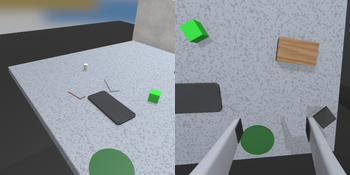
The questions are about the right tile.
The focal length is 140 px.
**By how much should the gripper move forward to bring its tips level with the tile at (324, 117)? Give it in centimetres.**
19.6 cm

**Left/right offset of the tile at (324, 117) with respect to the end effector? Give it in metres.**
0.124 m to the right

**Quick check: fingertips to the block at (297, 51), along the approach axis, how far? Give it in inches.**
6.7 in

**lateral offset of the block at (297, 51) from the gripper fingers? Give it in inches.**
1.5 in to the right

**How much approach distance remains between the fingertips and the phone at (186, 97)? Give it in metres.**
0.178 m

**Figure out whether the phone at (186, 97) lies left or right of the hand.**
left

